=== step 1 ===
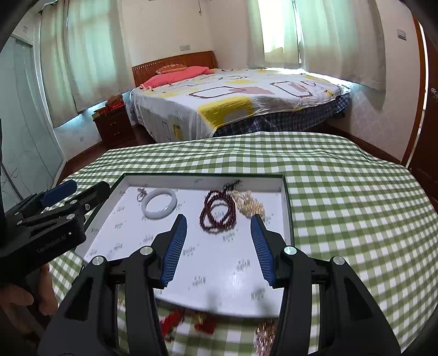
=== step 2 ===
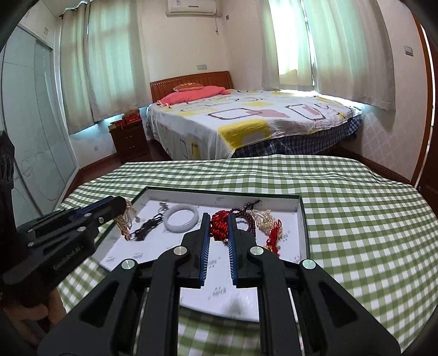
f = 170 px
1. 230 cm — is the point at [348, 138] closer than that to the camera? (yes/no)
Yes
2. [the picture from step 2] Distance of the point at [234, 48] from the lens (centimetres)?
Around 217.2 cm
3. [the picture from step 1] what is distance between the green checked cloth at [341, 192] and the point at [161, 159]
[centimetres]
Around 42.6 cm
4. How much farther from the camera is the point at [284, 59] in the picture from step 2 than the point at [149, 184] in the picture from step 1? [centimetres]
113.9 cm
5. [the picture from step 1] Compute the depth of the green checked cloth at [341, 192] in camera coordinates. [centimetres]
Around 25.5 cm
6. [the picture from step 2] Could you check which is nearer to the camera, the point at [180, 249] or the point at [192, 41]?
The point at [180, 249]
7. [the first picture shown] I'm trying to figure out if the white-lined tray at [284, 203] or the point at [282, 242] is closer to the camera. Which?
The point at [282, 242]
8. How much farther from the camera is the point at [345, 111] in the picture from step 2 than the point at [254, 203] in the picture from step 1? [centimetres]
73.2 cm
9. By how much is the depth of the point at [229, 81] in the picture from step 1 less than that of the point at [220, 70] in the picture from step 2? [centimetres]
155.0 cm
